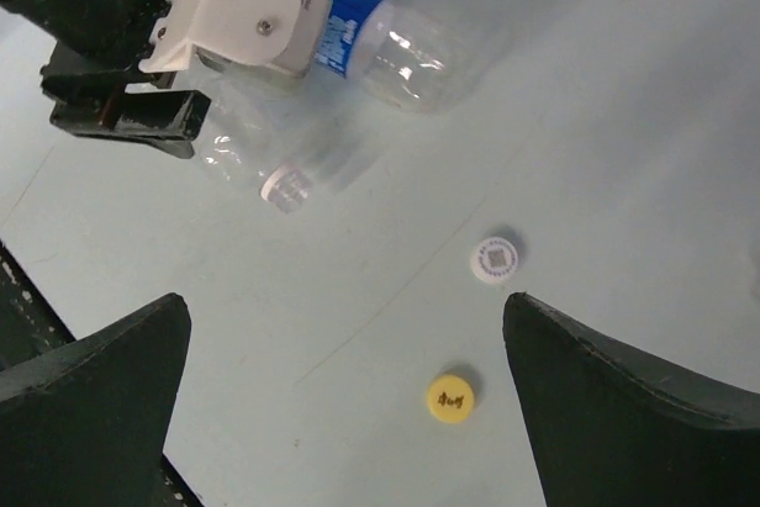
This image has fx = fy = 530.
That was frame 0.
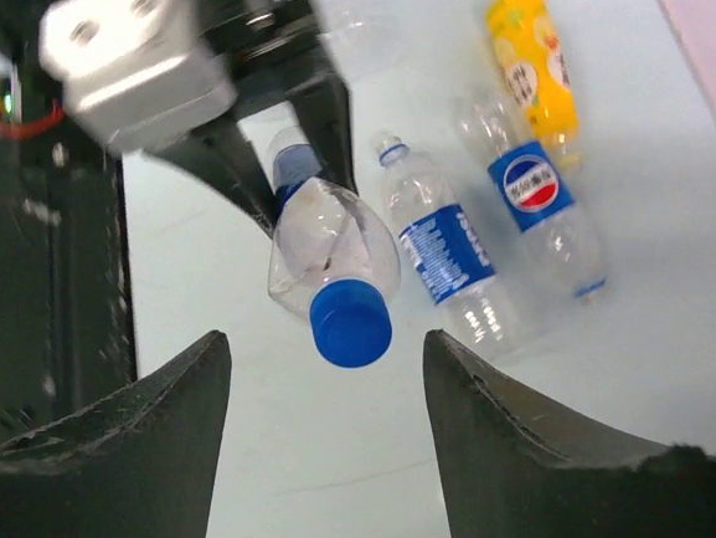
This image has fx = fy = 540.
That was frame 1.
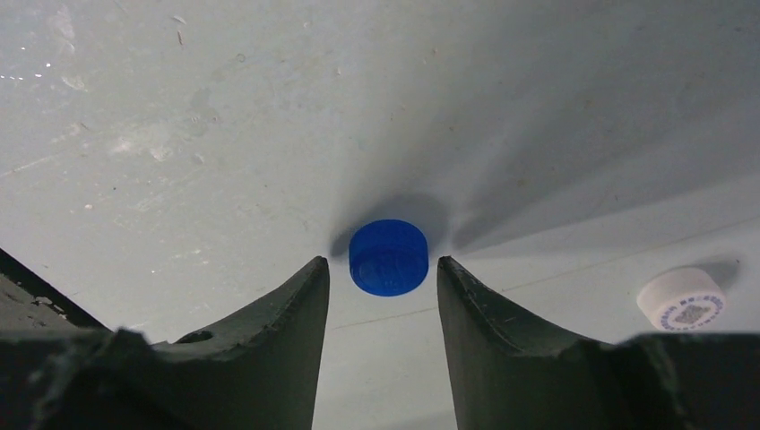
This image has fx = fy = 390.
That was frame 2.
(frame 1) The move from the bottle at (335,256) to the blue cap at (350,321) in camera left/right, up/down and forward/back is 5 mm to the right, 24 mm down and 33 mm back.
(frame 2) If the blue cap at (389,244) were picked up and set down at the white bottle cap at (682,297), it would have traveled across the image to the right.
